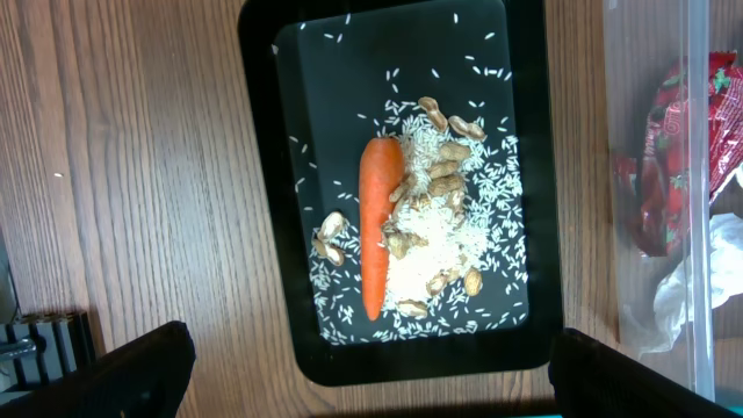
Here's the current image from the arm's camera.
Prompt: how do i move the hand so it points straight at the black tray at (512, 348), left/right and up/down
Response: 11 cm to the right and 16 cm down.

Prompt: How far in front of the tool tip does the black tray at (512, 348) sit along the gripper's pointing direction, ignoring sideways offset?
Response: Approximately 15 cm.

Prompt: If the hand keeps moving straight where it points, how far until the fingertips are level with the carrot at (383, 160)?
Response: Approximately 17 cm.

